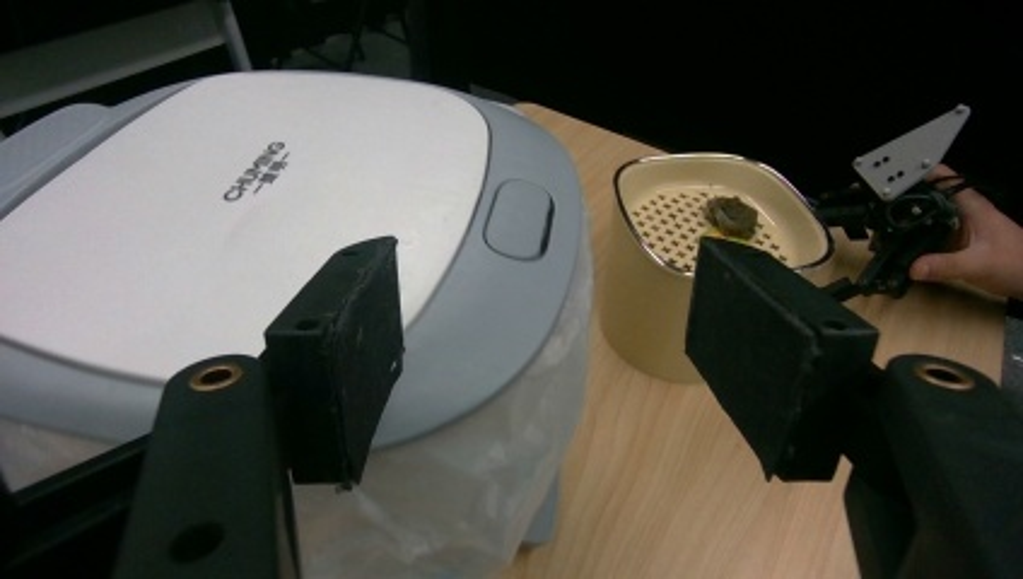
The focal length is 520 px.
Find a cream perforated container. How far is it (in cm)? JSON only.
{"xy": [667, 184], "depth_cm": 43.5}
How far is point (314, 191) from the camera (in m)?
0.181
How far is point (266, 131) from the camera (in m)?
0.206
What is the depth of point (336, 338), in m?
0.074
